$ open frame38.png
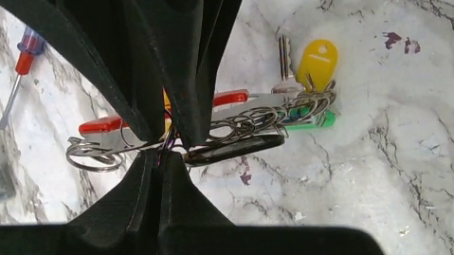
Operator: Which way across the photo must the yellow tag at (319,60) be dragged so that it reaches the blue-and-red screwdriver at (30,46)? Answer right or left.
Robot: Left
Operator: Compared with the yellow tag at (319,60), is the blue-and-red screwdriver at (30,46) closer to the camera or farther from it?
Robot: Farther
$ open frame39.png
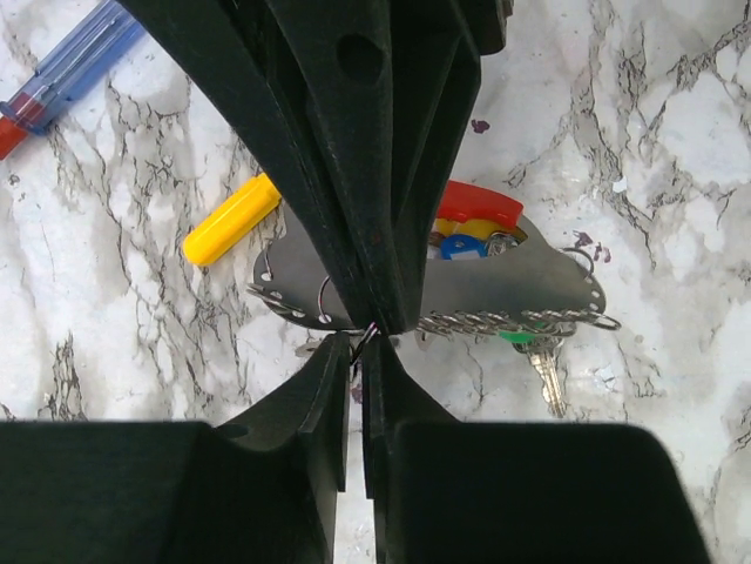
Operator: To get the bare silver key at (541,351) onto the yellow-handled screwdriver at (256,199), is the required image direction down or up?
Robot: Up
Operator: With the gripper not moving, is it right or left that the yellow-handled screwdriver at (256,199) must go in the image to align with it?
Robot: Right
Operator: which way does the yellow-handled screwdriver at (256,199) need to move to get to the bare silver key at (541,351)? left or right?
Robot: Right
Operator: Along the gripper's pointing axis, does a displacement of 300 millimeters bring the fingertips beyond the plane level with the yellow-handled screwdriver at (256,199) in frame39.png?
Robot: Yep
